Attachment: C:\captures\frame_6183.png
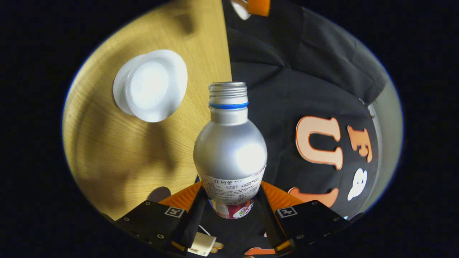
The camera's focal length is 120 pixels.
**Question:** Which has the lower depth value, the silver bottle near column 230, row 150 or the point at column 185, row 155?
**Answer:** the silver bottle near column 230, row 150

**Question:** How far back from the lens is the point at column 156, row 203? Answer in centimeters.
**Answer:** 6.6 cm

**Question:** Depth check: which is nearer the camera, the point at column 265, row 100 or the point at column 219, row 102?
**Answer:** the point at column 219, row 102

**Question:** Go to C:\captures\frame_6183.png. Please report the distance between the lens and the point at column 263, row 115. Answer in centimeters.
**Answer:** 50.5 cm

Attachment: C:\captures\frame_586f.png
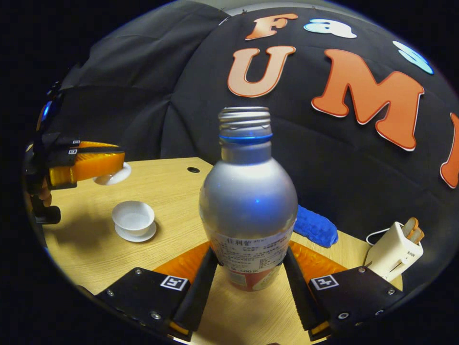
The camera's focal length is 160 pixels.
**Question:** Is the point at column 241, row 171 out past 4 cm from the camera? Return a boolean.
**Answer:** true

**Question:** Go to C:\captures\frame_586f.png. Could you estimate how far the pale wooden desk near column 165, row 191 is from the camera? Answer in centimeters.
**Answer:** 44.0 cm

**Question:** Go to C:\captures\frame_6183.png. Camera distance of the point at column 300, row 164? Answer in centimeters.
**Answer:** 38.0 cm

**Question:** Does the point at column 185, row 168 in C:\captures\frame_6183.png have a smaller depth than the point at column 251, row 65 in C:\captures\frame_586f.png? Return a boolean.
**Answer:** true

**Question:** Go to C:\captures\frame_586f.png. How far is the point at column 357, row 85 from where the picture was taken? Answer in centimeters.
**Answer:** 21.9 cm

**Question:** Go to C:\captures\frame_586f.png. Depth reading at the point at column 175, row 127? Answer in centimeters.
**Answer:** 70.3 cm

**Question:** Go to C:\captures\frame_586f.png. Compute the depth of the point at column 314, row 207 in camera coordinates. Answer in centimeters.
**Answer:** 39.8 cm

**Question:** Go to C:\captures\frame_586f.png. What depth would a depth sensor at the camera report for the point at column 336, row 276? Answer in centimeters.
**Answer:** 5.4 cm

